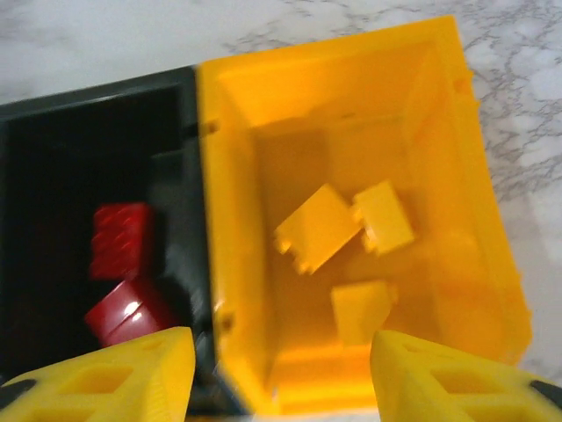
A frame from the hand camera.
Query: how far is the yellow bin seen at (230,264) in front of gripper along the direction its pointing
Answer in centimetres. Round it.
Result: About 6 cm.
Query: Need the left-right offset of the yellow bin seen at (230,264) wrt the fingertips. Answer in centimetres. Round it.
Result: About 2 cm left.
